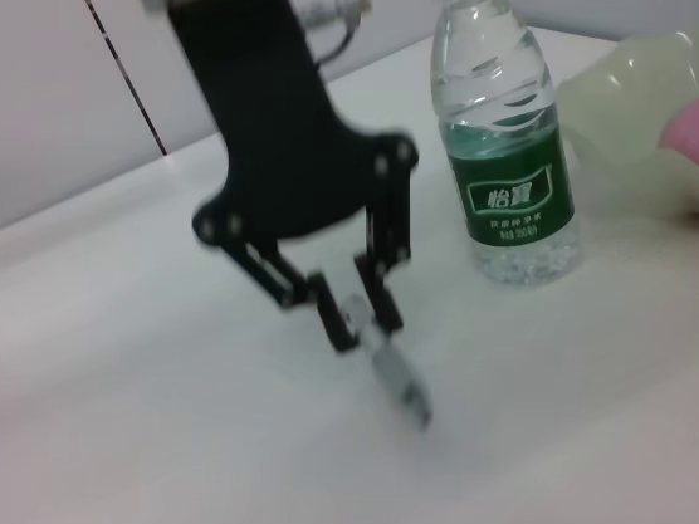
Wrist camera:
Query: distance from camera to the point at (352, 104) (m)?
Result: 0.768 meters.
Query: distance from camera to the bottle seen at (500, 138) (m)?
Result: 0.367 meters.
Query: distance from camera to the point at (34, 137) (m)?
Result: 0.768 meters.
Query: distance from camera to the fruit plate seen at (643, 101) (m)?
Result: 0.504 meters.
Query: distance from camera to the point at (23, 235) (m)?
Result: 0.743 meters.
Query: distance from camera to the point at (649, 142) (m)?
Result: 0.491 meters.
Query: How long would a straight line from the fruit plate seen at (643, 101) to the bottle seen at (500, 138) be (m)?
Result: 0.188 meters.
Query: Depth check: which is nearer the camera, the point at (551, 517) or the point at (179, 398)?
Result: The point at (551, 517).
